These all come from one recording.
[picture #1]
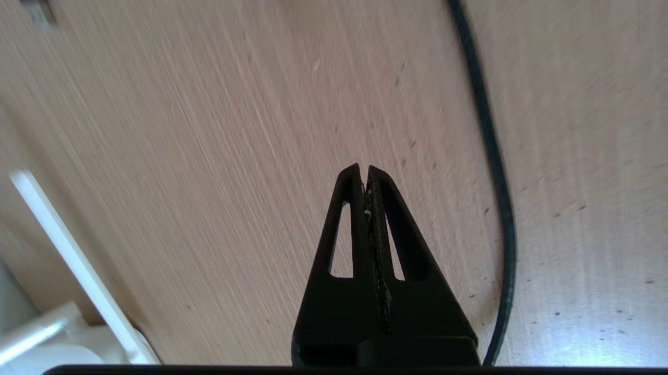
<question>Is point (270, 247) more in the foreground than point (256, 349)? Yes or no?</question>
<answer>yes</answer>
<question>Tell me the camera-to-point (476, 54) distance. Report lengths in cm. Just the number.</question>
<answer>14.5</answer>
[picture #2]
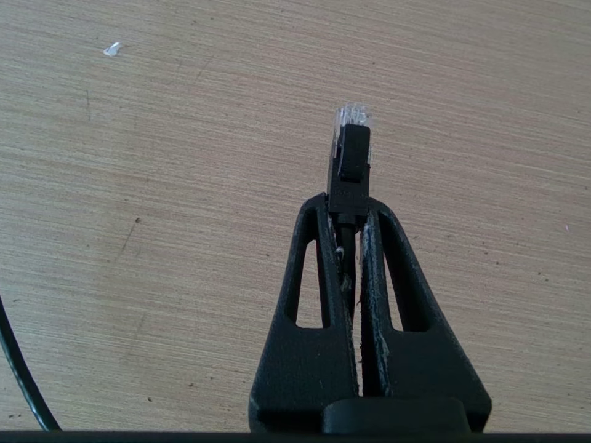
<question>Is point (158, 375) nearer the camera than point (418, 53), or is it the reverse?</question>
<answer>point (158, 375)</answer>
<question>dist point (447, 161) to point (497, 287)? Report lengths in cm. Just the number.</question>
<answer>9.0</answer>
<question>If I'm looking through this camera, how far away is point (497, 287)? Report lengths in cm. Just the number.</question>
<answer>25.3</answer>
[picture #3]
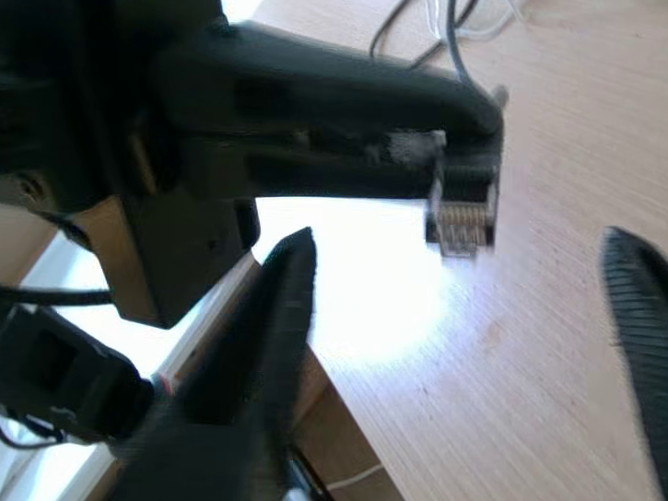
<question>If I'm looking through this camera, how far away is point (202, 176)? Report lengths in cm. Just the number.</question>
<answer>15.2</answer>
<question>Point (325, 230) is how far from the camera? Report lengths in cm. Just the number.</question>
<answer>64.4</answer>
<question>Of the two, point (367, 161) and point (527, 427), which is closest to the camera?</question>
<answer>point (367, 161)</answer>
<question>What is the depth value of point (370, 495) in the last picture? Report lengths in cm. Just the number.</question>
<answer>142.2</answer>
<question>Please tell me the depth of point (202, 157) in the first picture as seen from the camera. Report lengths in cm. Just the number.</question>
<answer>21.2</answer>
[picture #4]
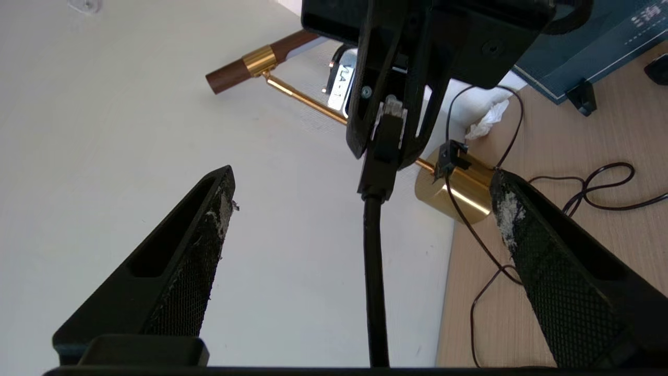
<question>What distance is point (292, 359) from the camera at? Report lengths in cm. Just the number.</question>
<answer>43.6</answer>
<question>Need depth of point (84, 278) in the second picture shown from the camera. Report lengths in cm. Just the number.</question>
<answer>24.4</answer>
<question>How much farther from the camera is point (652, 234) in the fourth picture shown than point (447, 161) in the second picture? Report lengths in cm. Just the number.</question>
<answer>7.4</answer>
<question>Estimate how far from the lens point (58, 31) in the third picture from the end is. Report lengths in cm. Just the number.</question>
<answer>27.2</answer>
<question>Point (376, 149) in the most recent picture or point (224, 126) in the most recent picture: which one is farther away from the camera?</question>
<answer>point (224, 126) in the most recent picture</answer>
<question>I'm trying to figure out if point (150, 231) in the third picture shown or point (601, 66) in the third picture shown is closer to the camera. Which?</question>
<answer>point (150, 231) in the third picture shown</answer>
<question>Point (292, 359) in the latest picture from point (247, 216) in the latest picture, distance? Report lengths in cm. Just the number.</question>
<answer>20.5</answer>
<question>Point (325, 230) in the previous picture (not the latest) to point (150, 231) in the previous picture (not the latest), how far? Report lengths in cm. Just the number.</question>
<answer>48.8</answer>
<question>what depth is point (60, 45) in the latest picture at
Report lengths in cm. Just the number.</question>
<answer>49.6</answer>
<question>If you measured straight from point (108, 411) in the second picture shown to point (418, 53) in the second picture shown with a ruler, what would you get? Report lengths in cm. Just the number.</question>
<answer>30.9</answer>
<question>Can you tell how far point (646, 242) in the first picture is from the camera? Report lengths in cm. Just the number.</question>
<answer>15.8</answer>
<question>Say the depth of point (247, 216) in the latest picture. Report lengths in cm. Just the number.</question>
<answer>49.9</answer>
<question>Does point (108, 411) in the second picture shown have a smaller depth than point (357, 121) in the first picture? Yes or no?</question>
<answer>no</answer>
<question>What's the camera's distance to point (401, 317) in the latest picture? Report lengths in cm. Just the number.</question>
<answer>52.8</answer>
